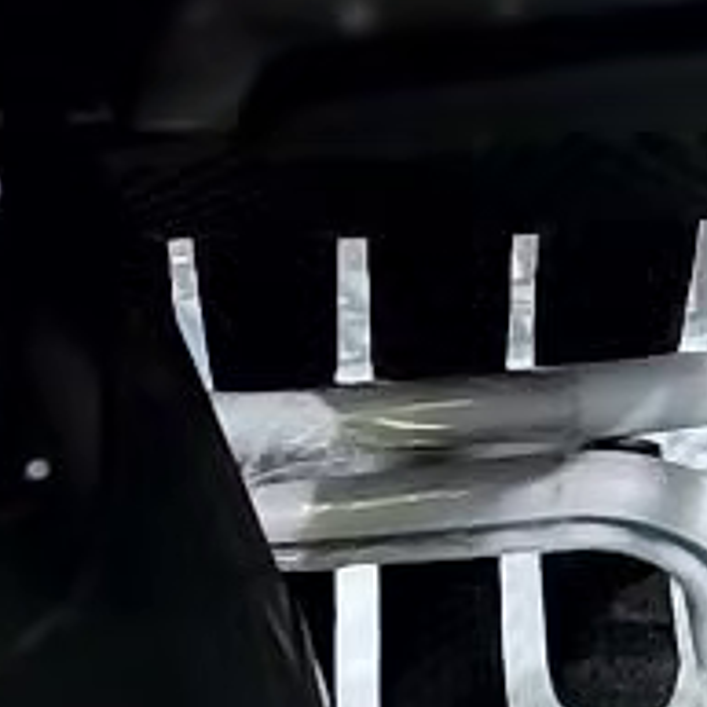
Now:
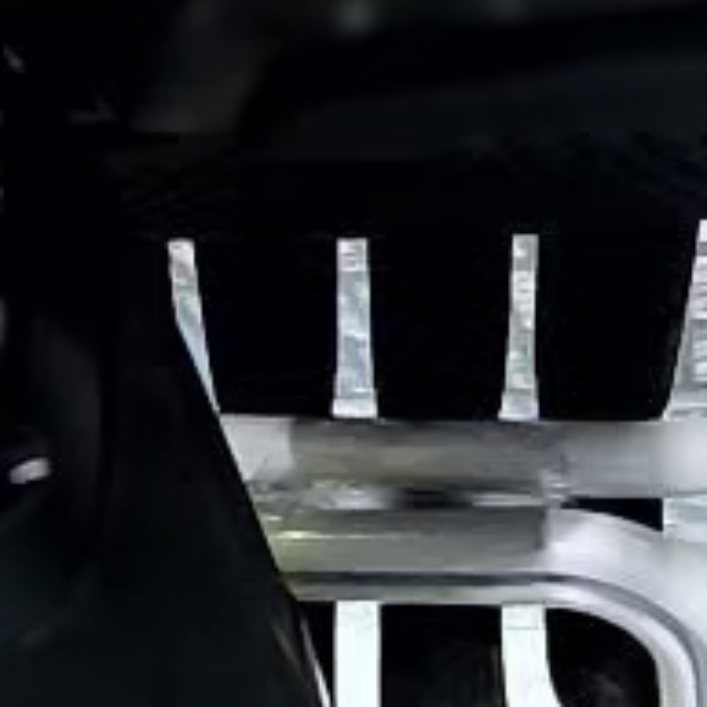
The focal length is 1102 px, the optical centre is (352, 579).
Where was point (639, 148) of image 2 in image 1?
on the gripper
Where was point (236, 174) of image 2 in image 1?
on the gripper
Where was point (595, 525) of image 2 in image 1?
moved
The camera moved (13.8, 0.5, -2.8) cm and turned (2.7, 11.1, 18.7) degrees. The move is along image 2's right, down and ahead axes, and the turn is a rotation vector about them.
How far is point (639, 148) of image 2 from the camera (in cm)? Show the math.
Same point in image 1: it moves with the camera, so can't triangulate
Estimated depth ≈ 6.0 cm
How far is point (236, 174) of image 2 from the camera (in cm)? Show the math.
Same point in image 1: it moves with the camera, so can't triangulate
Estimated depth ≈ 6.3 cm
